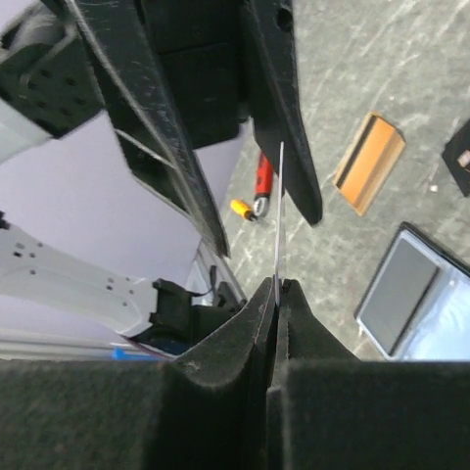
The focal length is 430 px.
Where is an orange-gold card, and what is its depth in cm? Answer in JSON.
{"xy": [371, 156], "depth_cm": 42.8}
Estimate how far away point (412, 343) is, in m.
0.330
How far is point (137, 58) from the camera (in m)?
0.151
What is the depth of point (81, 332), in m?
0.842
